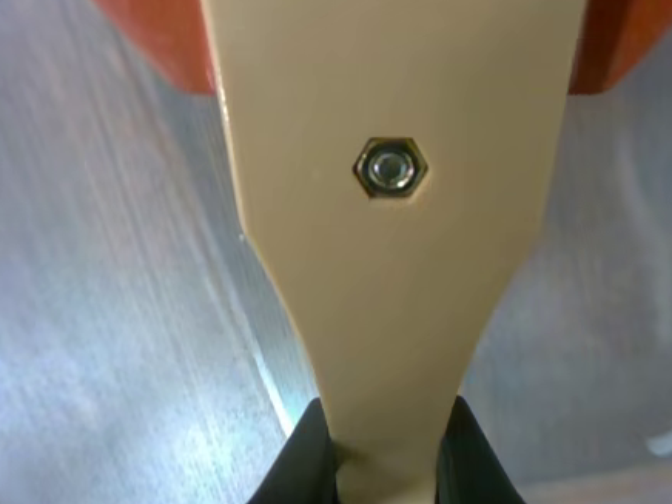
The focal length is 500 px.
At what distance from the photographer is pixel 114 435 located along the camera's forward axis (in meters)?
0.199

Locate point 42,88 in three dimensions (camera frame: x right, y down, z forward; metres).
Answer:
(-0.089, -0.050, 0.158)

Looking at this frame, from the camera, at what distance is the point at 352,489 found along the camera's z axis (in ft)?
0.268

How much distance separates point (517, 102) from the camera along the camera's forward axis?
1.98 inches

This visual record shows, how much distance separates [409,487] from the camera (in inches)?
3.19

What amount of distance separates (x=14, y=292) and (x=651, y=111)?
215mm

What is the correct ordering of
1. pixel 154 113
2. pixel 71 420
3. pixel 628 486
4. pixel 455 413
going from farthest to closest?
pixel 71 420
pixel 628 486
pixel 154 113
pixel 455 413

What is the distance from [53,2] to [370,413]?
5.89 inches

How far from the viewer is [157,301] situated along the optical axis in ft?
0.581

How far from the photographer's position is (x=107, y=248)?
0.173m

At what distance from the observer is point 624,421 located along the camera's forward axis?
168 millimetres

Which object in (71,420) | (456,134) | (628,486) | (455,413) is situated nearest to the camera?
(456,134)

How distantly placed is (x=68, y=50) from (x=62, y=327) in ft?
0.310

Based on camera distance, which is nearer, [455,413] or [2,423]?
[455,413]

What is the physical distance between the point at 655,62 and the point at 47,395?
0.766 ft

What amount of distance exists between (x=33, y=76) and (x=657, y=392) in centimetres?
22.6

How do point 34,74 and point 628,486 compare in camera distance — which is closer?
point 34,74

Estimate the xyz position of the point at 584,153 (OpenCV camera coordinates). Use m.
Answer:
(0.073, -0.029, 0.141)

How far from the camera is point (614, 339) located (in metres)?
0.159

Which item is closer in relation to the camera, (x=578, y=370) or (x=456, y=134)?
(x=456, y=134)

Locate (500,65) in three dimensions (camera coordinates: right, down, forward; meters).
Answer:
(0.017, -0.019, 0.049)

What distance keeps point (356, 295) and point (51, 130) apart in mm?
141

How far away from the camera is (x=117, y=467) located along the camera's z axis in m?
0.205
